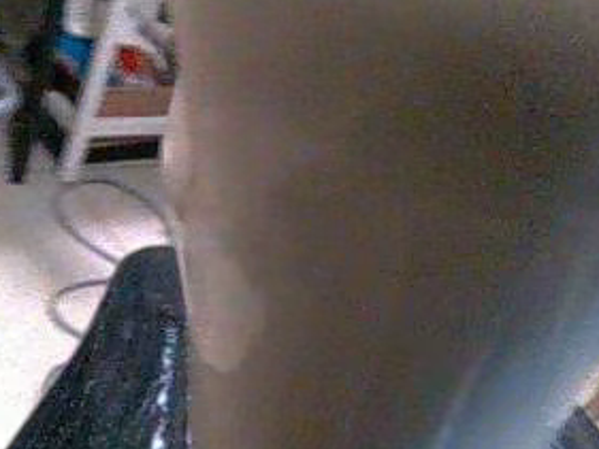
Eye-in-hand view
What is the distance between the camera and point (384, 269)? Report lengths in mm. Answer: 54 millimetres.
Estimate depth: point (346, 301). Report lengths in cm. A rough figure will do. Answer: 6 centimetres.
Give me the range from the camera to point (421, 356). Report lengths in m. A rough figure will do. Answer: 0.06 metres.
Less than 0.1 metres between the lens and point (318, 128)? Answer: Yep.
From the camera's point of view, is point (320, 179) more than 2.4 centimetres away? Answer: Yep.
